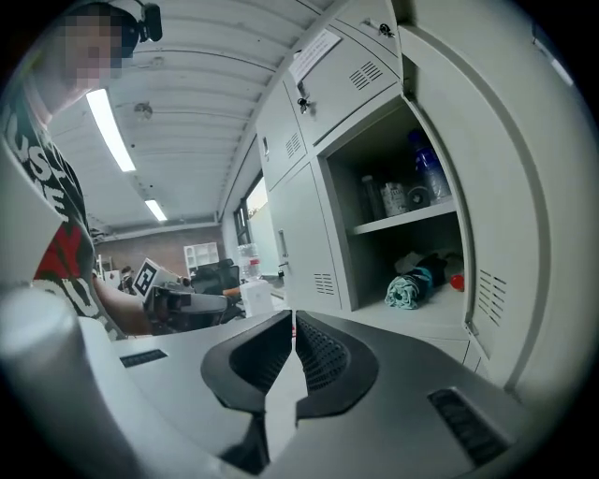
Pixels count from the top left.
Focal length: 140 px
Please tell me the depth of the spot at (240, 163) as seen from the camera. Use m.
2.114 m
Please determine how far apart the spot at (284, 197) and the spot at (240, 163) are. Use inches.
85.8 in
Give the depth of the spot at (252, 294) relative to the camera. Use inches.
57.5 in
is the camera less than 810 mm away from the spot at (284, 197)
yes
